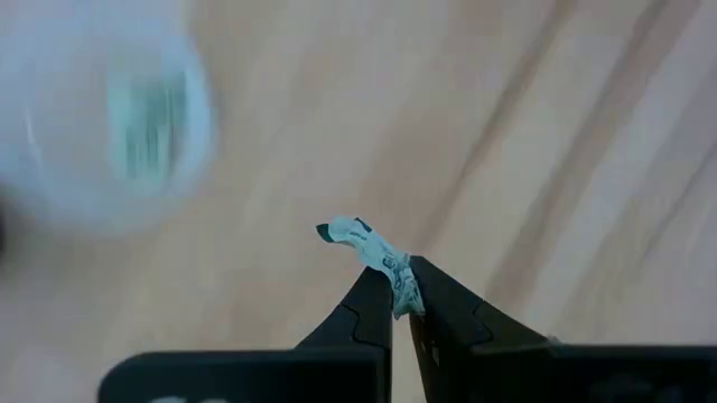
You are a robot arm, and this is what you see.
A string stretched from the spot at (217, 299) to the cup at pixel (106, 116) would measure 13.2cm.
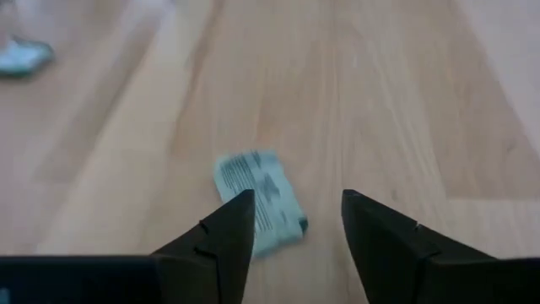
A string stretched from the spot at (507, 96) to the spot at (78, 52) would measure 30.6cm.
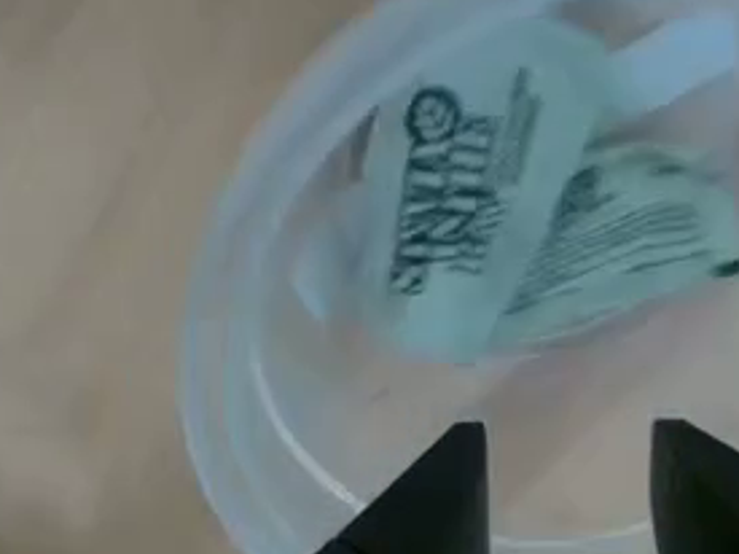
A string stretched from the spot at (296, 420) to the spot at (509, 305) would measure 5.0cm.
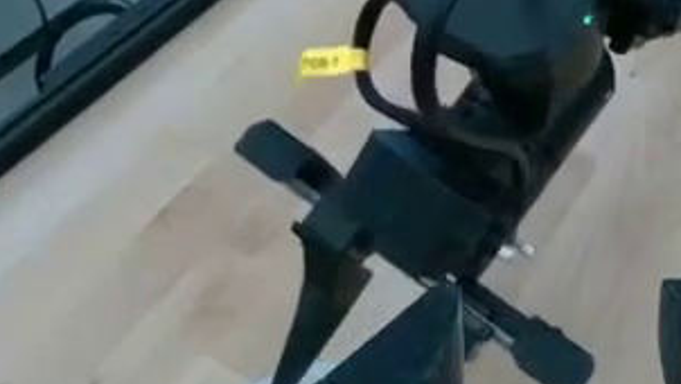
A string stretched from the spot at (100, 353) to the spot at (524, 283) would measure 25.5cm.
